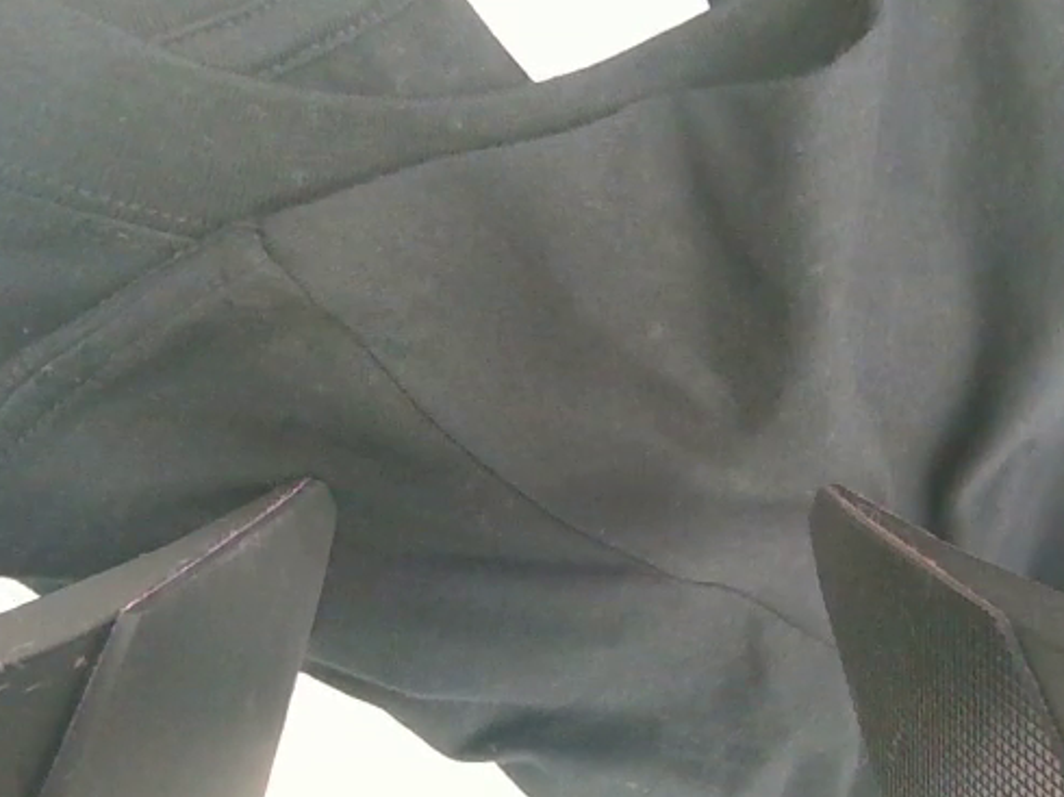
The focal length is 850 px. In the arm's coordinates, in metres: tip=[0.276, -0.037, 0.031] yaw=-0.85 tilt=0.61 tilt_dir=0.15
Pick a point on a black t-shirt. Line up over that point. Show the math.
Black t-shirt: pixel (248, 224)
Spot straight below the gripper: (536, 468)
Error right in the image ≈ -0.046 m
Error up in the image ≈ 0.049 m
Image right, in the arm's axes = (cos(yaw), sin(yaw)) = (cos(-0.85), sin(-0.85)) = (0.660, -0.751)
Image up, in the arm's axes = (-sin(yaw), cos(yaw)) = (0.751, 0.660)
Move = error right × image right + error up × image up = -0.046 × (0.660, -0.751) + 0.049 × (0.751, 0.660) = (0.006, 0.067) m
Goal = tip + move = (0.276, -0.037) + (0.006, 0.067) = (0.282, 0.030) m
Distance to move = √(0.006² + 0.067²) = 0.067 m
Lined up before moving (within 0.02 m)? 0.067 ≥ 0.02, so no
